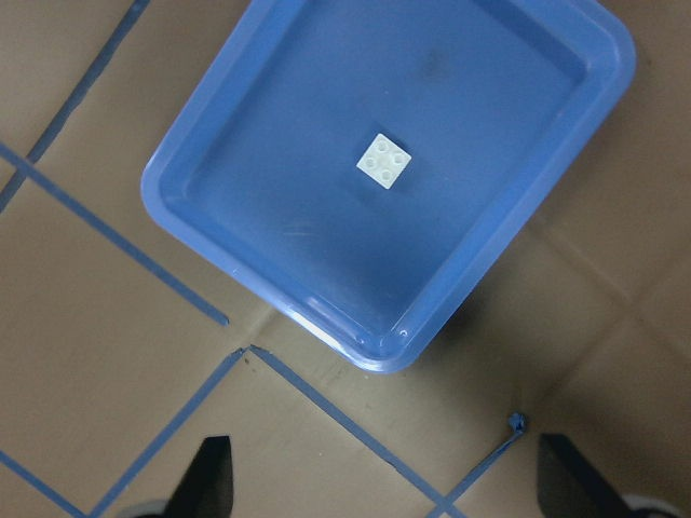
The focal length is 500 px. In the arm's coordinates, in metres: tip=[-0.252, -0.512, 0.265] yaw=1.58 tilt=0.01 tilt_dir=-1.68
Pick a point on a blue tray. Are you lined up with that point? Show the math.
Blue tray: pixel (492, 91)
Where the gripper would land: (368, 291)
Gap right in the image ≈ 0.106 m
Gap up in the image ≈ 0.165 m
Image right, in the arm's axes = (cos(yaw), sin(yaw)) = (cos(1.58), sin(1.58)) = (-0.009, 1.000)
Image up, in the arm's axes = (-sin(yaw), cos(yaw)) = (-1.000, -0.009)
Move = gap right × image right + gap up × image up = 0.106 × (-0.009, 1.000) + 0.165 × (-1.000, -0.009) = (-0.166, 0.105) m
Goal = tip + move = (-0.252, -0.512) + (-0.166, 0.105) = (-0.418, -0.407) m
Length of the move = √((-0.166)² + 0.105²) = 0.196 m
Lined up (within 0.02 m)? 0.196 ≥ 0.02, so no
